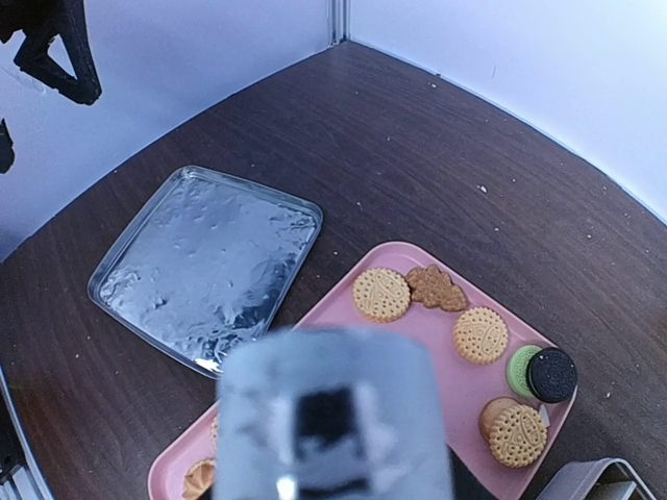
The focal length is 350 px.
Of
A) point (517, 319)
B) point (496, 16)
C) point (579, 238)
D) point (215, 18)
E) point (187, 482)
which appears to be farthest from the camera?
point (215, 18)

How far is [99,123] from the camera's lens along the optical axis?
38.7 cm

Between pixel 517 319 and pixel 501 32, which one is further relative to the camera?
pixel 501 32

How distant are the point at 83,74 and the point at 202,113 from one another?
0.304 metres

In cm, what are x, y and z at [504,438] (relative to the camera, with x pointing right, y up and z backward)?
(12.1, -13.9, -21.2)

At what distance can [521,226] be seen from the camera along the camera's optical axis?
0.340 m

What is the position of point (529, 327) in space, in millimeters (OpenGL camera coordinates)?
(161, -68, -263)

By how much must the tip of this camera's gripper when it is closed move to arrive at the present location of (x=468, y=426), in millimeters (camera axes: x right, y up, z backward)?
(96, -81, -140)

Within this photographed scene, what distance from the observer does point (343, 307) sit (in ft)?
0.944

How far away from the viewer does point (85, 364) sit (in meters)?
0.254

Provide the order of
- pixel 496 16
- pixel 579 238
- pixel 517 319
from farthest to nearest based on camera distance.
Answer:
pixel 496 16
pixel 579 238
pixel 517 319

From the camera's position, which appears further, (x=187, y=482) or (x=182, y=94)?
(x=182, y=94)

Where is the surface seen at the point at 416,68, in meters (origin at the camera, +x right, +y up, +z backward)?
(0.126, 0.291, -0.516)

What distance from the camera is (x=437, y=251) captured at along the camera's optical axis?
32.2 cm

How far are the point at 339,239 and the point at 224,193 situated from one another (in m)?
0.133

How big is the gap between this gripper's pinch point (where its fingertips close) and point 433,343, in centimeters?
19.4

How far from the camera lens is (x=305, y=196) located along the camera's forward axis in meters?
0.359

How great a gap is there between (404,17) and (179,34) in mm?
357

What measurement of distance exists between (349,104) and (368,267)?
25.4 cm

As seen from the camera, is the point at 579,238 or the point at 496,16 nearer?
the point at 579,238

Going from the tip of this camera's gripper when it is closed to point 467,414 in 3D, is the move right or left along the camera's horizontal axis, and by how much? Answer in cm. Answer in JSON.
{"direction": "right", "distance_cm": 9.6}

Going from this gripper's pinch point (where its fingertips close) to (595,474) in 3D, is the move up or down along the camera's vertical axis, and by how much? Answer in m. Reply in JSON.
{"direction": "down", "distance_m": 0.100}

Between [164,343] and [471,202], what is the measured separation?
0.329m

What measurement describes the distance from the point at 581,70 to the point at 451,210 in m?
0.284

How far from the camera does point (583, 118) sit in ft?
1.282

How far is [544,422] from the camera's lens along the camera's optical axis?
22.5cm

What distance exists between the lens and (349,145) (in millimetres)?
403
